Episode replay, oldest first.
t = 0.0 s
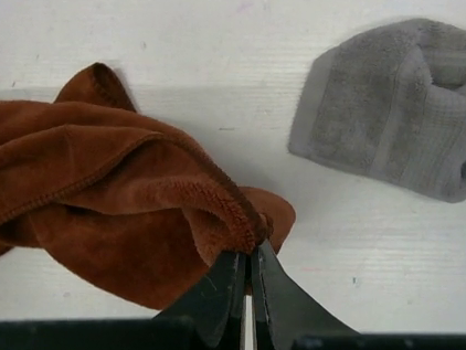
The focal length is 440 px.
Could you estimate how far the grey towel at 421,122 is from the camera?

around 0.262 m

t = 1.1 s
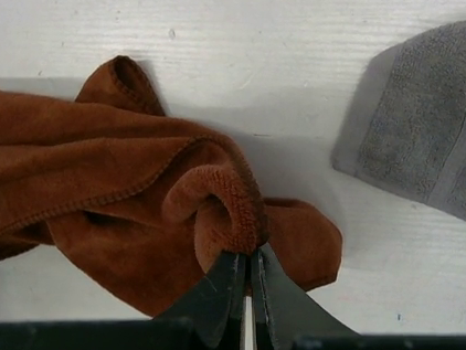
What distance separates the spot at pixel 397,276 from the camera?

around 0.260 m

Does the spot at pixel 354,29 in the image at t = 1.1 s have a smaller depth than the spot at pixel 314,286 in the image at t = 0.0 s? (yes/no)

yes

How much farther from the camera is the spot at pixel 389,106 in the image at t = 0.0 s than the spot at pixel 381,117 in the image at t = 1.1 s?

0.037 m

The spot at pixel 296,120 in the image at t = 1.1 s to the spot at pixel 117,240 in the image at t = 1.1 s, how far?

around 0.137 m

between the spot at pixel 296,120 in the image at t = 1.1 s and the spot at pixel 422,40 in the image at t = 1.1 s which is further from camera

the spot at pixel 296,120 in the image at t = 1.1 s

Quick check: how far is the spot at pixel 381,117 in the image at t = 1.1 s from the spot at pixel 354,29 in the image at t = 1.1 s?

around 0.051 m

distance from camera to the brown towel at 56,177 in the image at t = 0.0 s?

around 0.276 m

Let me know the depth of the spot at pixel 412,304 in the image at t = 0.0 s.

around 0.304 m

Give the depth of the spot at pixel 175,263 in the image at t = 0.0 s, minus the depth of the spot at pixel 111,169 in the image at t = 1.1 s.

0.040 m

